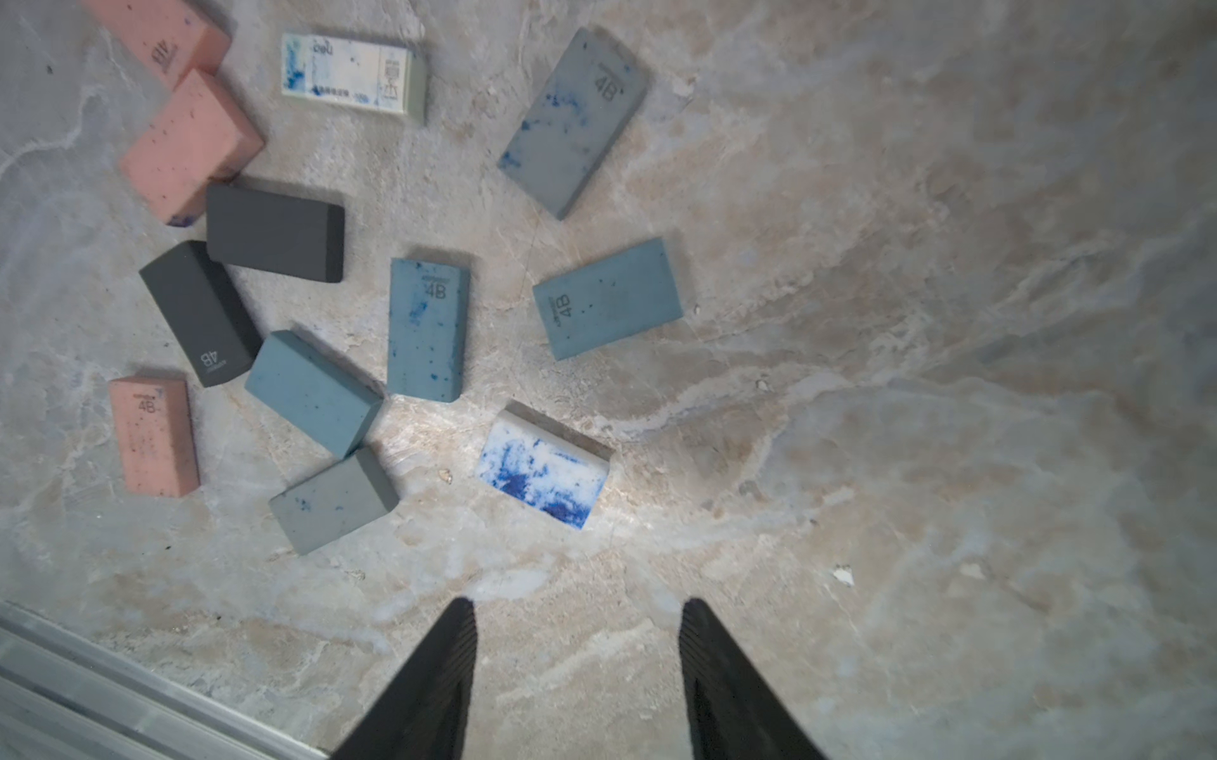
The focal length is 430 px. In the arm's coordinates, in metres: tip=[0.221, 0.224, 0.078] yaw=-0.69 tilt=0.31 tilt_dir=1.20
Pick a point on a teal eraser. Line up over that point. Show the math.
Teal eraser: at (314, 394)
Going straight down, the gripper lands at: (600, 503)
Error right in the picture ~ -0.105 m
Error up in the picture ~ 0.034 m
Picture right, in the arm's axes = (cos(yaw), sin(yaw)) = (cos(-0.69), sin(-0.69)) = (0.771, -0.637)
Picture up, in the arm's axes = (-sin(yaw), cos(yaw)) = (0.637, 0.771)
Move = error right * picture right + error up * picture up = -0.105 * (0.771, -0.637) + 0.034 * (0.637, 0.771) = (-0.059, 0.093) m
New position = tip + move = (0.221, 0.224) + (-0.059, 0.093) = (0.162, 0.317) m
Length of the move = sqrt((-0.059)**2 + 0.093**2) = 0.110 m
Already lined up (within 0.02 m)? 0.110 >= 0.02, so no
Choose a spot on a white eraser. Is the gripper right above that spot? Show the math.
White eraser: at (344, 72)
Going straight down, the gripper lands at: (600, 503)
Error right in the picture ~ -0.080 m
Error up in the picture ~ 0.130 m
Picture right, in the arm's axes = (cos(yaw), sin(yaw)) = (cos(-0.69), sin(-0.69)) = (0.771, -0.637)
Picture up, in the arm's axes = (-sin(yaw), cos(yaw)) = (0.637, 0.771)
Move = error right * picture right + error up * picture up = -0.080 * (0.771, -0.637) + 0.130 * (0.637, 0.771) = (0.021, 0.151) m
New position = tip + move = (0.221, 0.224) + (0.021, 0.151) = (0.242, 0.375) m
Length of the move = sqrt(0.021**2 + 0.151**2) = 0.152 m
Lined up (within 0.02 m)? 0.152 >= 0.02, so no
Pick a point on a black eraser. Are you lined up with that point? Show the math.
Black eraser: at (187, 283)
Going straight down, the gripper lands at: (600, 503)
Error right in the picture ~ -0.148 m
Error up in the picture ~ 0.071 m
Picture right, in the arm's axes = (cos(yaw), sin(yaw)) = (cos(-0.69), sin(-0.69)) = (0.771, -0.637)
Picture up, in the arm's axes = (-sin(yaw), cos(yaw)) = (0.637, 0.771)
Move = error right * picture right + error up * picture up = -0.148 * (0.771, -0.637) + 0.071 * (0.637, 0.771) = (-0.069, 0.149) m
New position = tip + move = (0.221, 0.224) + (-0.069, 0.149) = (0.152, 0.373) m
Length of the move = sqrt((-0.069)**2 + 0.149**2) = 0.164 m
Lined up (within 0.02 m)? 0.164 >= 0.02, so no
